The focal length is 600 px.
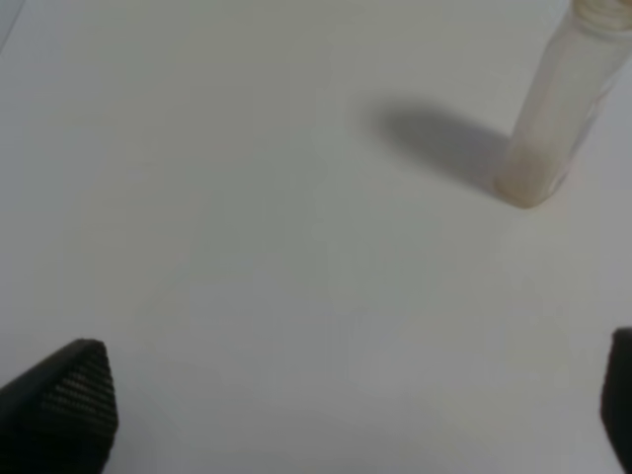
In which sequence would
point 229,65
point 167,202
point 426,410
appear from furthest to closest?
point 229,65, point 167,202, point 426,410

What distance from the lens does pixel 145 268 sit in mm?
355

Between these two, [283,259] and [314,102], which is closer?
[283,259]

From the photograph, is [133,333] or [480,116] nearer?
[133,333]

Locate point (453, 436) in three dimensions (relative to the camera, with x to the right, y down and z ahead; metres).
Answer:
(0.067, 0.098, 0.292)

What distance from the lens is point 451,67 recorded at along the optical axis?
0.490 m

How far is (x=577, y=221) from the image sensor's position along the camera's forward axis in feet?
1.259

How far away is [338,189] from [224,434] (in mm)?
176

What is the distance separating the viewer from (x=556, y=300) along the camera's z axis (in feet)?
1.130

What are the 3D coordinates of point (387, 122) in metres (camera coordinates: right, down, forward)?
(0.054, -0.082, 0.444)

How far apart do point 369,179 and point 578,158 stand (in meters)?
0.148

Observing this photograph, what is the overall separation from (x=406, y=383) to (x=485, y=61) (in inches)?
11.86

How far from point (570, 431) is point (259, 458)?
15.1 cm

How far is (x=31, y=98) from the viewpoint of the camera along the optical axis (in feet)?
1.499

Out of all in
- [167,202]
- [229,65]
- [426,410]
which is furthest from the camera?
[229,65]

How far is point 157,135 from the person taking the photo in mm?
432

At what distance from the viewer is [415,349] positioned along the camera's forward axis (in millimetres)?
323

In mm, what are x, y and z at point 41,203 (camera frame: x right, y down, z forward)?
(-174, -19, 387)

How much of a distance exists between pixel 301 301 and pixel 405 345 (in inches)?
2.46

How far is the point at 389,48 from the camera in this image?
0.507 meters

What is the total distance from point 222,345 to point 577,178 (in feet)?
0.858

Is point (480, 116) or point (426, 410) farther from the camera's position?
point (480, 116)

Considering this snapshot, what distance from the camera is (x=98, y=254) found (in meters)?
0.361
